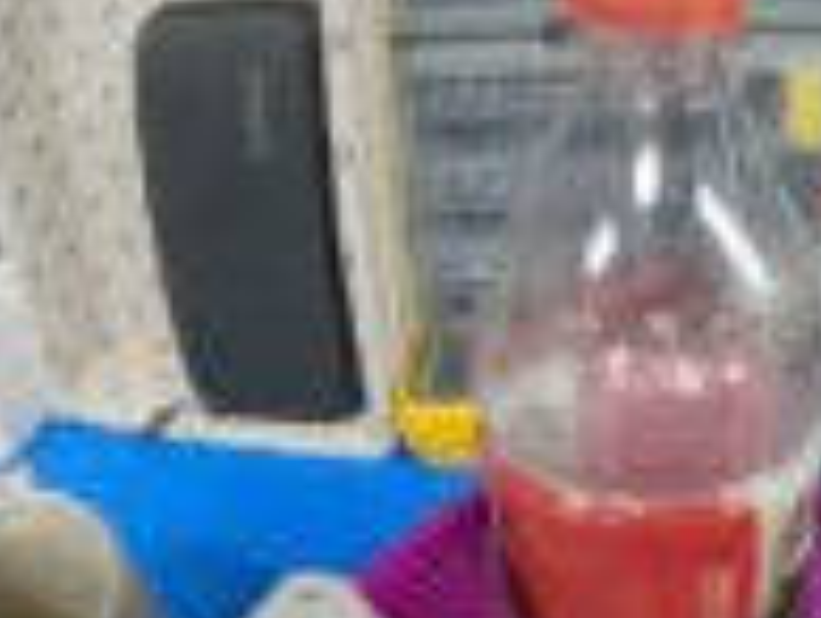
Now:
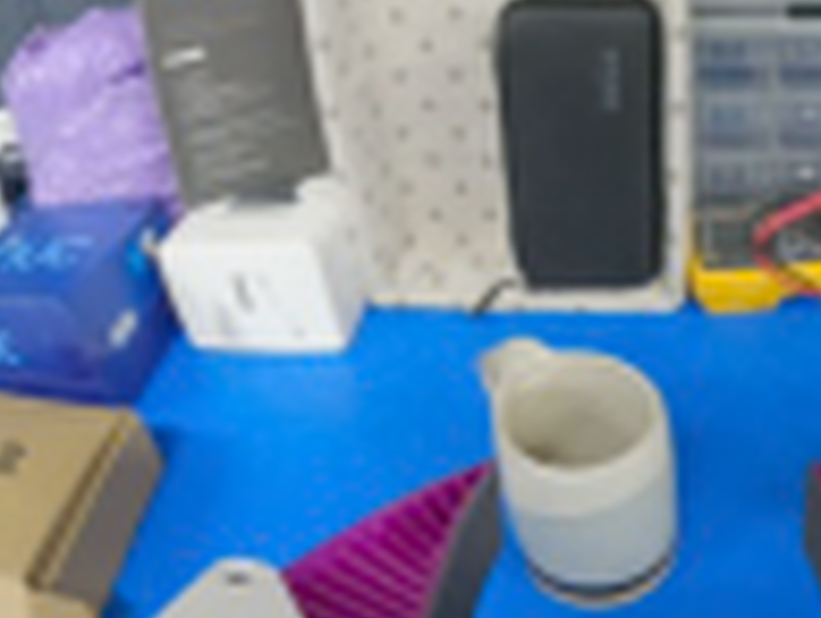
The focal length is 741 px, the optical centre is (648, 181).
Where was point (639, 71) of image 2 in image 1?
[294, 104]
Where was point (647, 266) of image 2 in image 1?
[344, 393]
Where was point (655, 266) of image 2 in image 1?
[355, 394]
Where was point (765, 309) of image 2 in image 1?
hidden
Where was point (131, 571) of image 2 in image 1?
out of view
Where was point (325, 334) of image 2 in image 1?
out of view
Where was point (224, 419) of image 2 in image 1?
out of view
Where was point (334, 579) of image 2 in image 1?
on the gripper
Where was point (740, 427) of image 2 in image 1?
out of view
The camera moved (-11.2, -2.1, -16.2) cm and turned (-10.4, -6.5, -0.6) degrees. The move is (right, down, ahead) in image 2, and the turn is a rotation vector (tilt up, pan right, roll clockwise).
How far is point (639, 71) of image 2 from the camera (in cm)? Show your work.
Match in image 1: (294, 104)
Lens distortion: too large to triangulate
Estimated depth ~ 45.6 cm
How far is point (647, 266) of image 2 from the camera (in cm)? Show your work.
Match in image 1: (344, 393)
Lens distortion: too large to triangulate
Estimated depth ~ 52.2 cm
